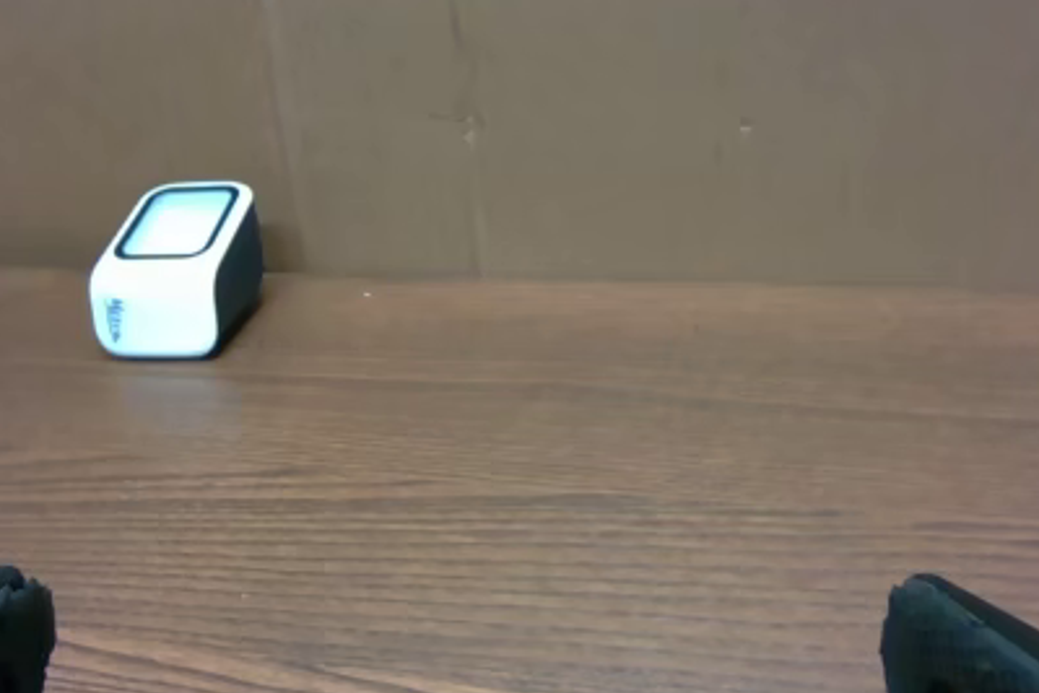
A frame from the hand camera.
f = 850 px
Not the length, the width: how wide is the white barcode scanner? Report lengths in millimeters. Leave out the unit.
111
